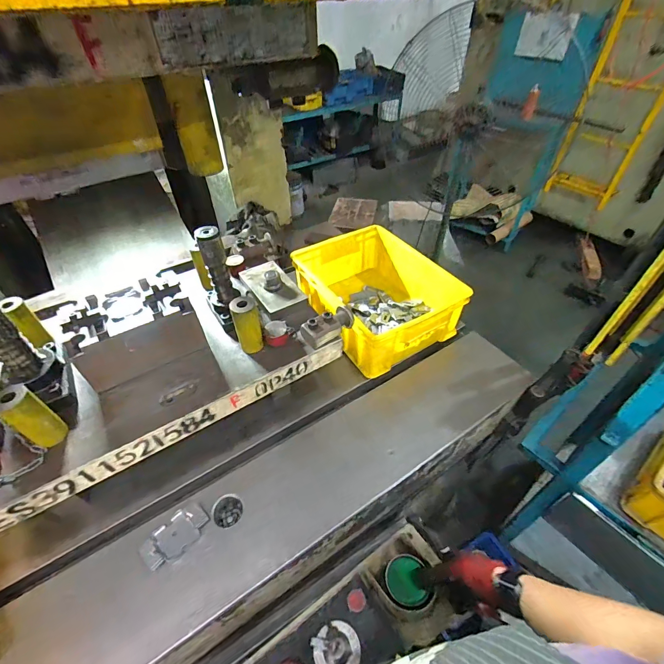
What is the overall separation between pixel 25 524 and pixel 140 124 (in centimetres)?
62.3

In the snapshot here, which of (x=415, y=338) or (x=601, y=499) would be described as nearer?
(x=415, y=338)

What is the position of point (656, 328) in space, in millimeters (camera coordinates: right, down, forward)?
(906, -10, 977)

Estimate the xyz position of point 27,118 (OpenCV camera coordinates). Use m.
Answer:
(-0.260, -0.182, 0.299)

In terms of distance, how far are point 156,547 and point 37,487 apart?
175mm

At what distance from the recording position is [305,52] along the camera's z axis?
36.8 cm

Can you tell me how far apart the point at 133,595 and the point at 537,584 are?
0.530m

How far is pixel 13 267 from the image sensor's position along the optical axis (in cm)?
167.2

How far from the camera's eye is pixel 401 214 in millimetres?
2184

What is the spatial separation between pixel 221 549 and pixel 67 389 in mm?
336

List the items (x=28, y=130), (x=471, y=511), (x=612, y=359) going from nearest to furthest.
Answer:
(x=28, y=130)
(x=612, y=359)
(x=471, y=511)

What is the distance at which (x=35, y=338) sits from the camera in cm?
58.5

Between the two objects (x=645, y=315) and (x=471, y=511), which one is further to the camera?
(x=471, y=511)

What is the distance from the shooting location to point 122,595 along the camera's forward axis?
46.6 cm

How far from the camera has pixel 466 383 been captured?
2.374 ft

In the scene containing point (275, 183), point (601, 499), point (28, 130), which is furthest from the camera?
point (275, 183)

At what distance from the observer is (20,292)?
1699mm

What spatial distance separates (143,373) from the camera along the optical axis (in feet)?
1.864

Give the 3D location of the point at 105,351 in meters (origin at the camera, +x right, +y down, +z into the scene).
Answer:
(-0.335, 0.029, 0.517)

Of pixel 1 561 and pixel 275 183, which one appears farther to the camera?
pixel 275 183

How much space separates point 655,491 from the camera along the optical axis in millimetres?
689

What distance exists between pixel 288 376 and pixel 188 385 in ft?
0.528

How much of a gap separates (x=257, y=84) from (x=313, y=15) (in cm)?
9.2
